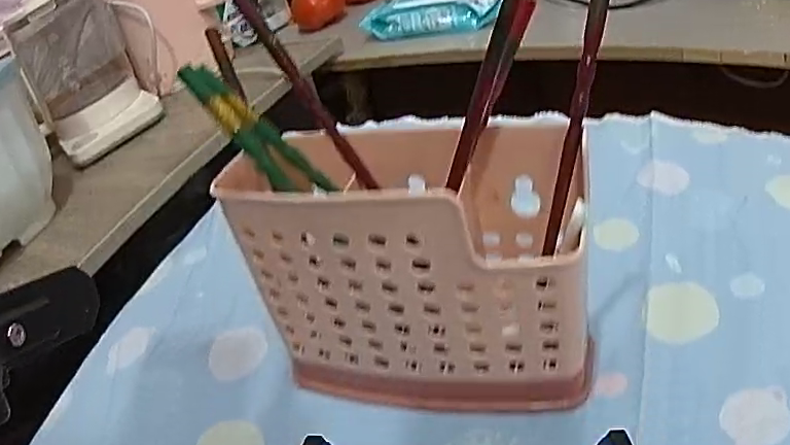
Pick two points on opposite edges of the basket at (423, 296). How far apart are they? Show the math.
Real size ≈ 15.9 cm
Edge pixels: (397, 127), (407, 406)
Size in pixels = √((407 − 397)² + (406 − 127)²) = 279 px
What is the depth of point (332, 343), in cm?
35.9
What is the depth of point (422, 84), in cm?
92.5
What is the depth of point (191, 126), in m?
0.68
